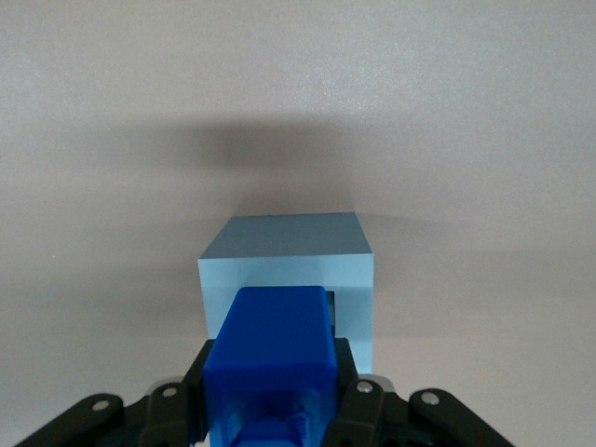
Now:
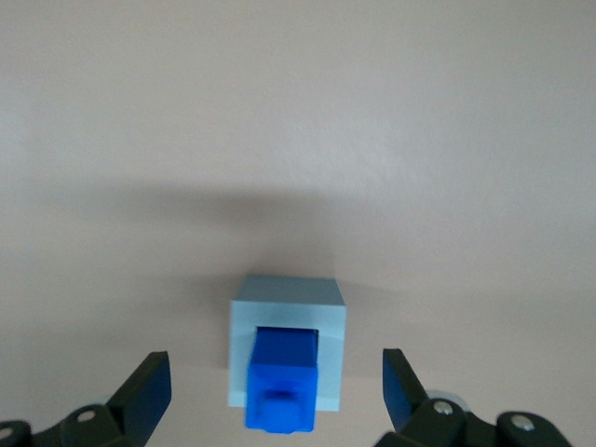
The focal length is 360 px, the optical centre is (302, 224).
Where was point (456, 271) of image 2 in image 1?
[532, 187]
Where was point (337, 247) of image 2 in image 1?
[355, 167]
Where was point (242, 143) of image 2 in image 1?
[200, 22]
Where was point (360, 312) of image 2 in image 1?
[394, 255]
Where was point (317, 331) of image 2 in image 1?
[330, 290]
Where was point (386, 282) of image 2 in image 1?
[428, 211]
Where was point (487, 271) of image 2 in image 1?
[579, 184]
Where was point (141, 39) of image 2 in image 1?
out of view
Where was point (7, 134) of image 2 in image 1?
out of view
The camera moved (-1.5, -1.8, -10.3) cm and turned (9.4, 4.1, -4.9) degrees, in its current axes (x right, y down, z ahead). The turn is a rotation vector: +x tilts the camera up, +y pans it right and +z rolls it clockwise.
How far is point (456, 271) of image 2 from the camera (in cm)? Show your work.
In image 1: (532, 187)
Lens distortion: small
Without the rotation = (532, 187) rotated by (-9.4, -4.1, 4.9) degrees = (497, 264)
Shift in x = 497 - 456 = 41 px
Pixels from centre = 497 - 302 = 195 px
Depth = (focal length · move right - pixels from centre · move ahead) / shift = (360 · (-1.5) - 195 · (-10.3)) / 41 = (-540 - (-2008.5)) / 41 = 1468.5 / 41 = 35.8 cm
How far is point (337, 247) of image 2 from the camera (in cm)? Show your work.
In image 1: (355, 167)
Lens distortion: small
Without the rotation = (355, 167) rotated by (-9.4, -4.1, 4.9) degrees = (331, 230)
Shift in y = 230 - 247 = -17 px
Pixels from centre = 230 - 224 = 6 px
Depth = (focal length · move down - pixels from centre · move ahead) / shift = (360 · (-1.8) - 6 · (-10.3)) / (-17) = (-648 - (-61.8)) / (-17) = -586.2 / (-17) = 34.5 cm
